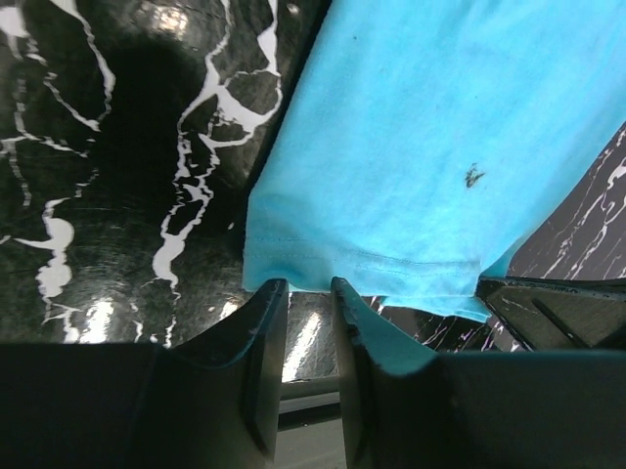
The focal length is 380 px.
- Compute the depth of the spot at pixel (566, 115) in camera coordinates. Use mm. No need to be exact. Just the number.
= 187
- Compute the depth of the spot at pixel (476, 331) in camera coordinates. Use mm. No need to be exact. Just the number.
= 301
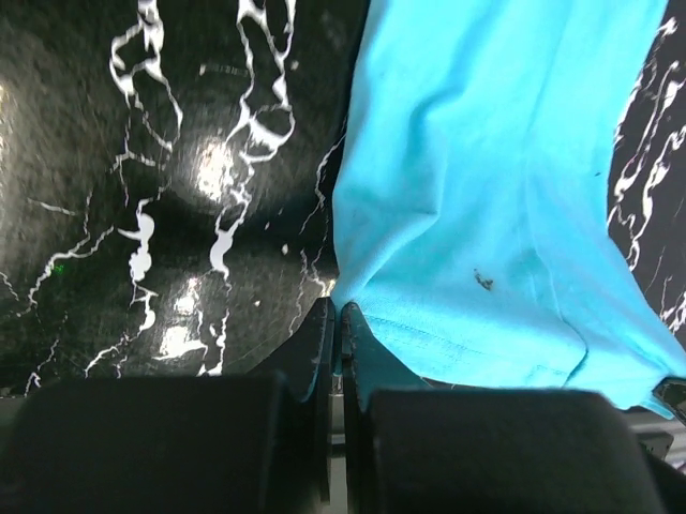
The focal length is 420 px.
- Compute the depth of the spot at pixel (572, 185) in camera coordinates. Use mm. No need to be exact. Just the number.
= 270
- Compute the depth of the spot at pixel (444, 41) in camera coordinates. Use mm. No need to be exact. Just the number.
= 205
